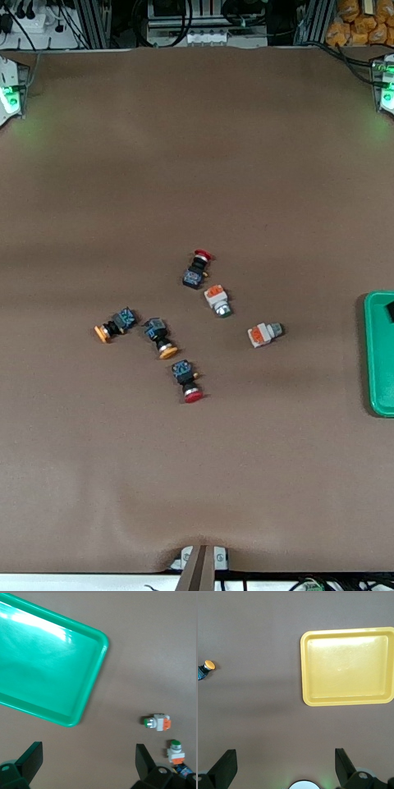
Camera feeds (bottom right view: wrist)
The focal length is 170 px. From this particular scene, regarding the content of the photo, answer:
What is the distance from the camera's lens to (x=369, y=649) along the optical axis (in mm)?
589

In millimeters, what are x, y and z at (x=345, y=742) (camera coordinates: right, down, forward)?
(201, 206, 672)

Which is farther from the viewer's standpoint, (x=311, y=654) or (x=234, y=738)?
(x=234, y=738)

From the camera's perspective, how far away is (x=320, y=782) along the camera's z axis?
0.718m

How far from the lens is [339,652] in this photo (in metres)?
0.595

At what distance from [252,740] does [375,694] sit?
0.515 m

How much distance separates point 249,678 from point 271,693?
9.7 centimetres

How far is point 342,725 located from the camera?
25.84 inches

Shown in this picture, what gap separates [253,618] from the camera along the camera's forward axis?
57.9 centimetres

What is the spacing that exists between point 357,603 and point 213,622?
501 millimetres

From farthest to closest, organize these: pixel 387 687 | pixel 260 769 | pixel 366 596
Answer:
pixel 260 769, pixel 387 687, pixel 366 596

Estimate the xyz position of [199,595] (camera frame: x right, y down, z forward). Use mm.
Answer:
(-328, -327, 569)

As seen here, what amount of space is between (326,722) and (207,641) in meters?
0.537

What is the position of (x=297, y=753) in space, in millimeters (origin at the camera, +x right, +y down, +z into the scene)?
(5, 260, 691)

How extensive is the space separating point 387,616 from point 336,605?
17.8cm

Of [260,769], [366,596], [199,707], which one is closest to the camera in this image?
[366,596]

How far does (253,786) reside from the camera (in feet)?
2.409

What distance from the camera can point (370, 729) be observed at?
656mm

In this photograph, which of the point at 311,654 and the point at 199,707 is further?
the point at 199,707

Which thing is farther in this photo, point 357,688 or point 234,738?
point 234,738

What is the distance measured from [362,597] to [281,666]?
36.1 centimetres

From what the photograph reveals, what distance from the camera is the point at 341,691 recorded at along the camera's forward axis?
62.7 cm

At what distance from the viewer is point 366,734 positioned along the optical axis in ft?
2.171
